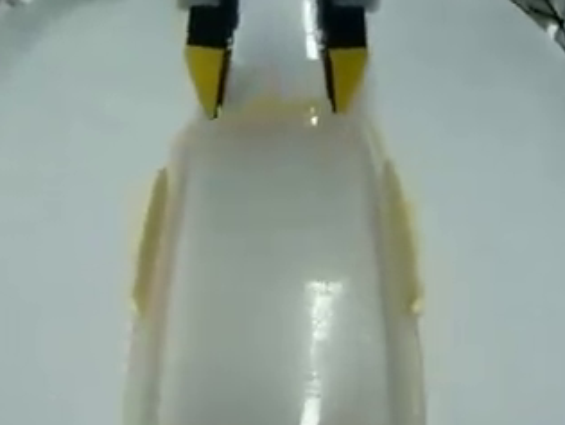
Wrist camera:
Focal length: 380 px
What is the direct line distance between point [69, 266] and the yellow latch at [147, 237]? The direct distance between point [69, 266] and the yellow latch at [147, 237] works out to 46 mm.
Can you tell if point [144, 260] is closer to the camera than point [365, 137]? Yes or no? yes
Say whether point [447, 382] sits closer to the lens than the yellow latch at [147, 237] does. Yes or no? yes
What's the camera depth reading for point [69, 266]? The range from the camera to point [69, 266] is 169 mm.
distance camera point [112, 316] The depth of point [112, 316] is 151 mm.
